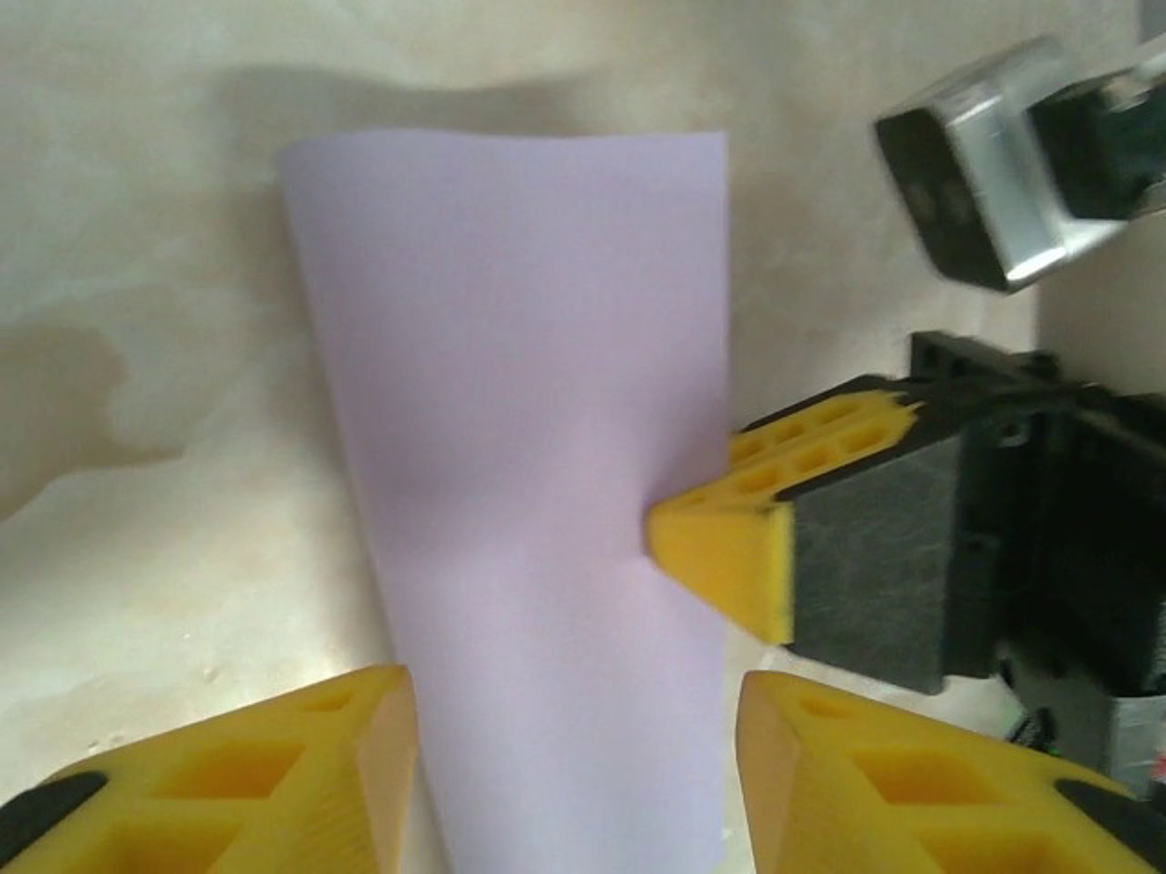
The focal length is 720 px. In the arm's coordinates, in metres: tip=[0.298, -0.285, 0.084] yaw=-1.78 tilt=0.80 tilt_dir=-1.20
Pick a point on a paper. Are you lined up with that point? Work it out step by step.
Paper: at (520, 299)
Going straight down, the gripper lands at: (356, 598)
Offset right in the image ~ 0.028 m
Offset up in the image ~ 0.061 m
Image right, in the arm's axes = (cos(yaw), sin(yaw)) = (cos(-1.78), sin(-1.78)) = (-0.208, -0.978)
Image up, in the arm's axes = (-sin(yaw), cos(yaw)) = (0.978, -0.208)
Move = offset right * image right + offset up * image up = 0.028 * (-0.208, -0.978) + 0.061 * (0.978, -0.208) = (0.054, -0.040) m
Target = tip + move = (0.298, -0.285) + (0.054, -0.040) = (0.352, -0.325) m
Length of the move = sqrt(0.054**2 + (-0.040)**2) = 0.067 m
Lined up (within 0.02 m)? 0.067 >= 0.02, so no
